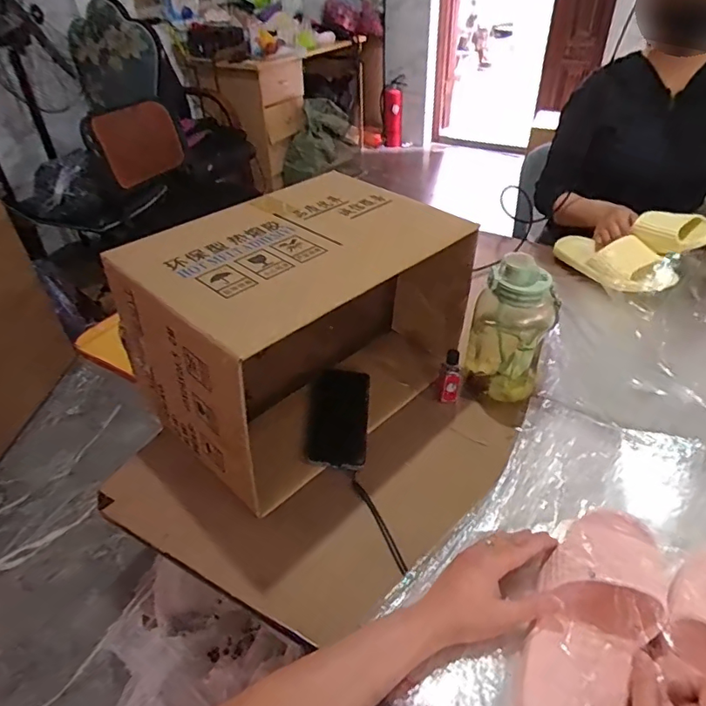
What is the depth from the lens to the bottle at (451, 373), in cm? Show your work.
Edge pixels: (453, 348), (447, 403)
Physical size across the view ≈ 8.1 cm
Size in the image = √((453 − 447)² + (403 − 348)²) = 55 px
Focal length ≈ 510 px
Distance = focal length × physical size / size in the image = 510 × 8.1 / 55 = 75.1 cm
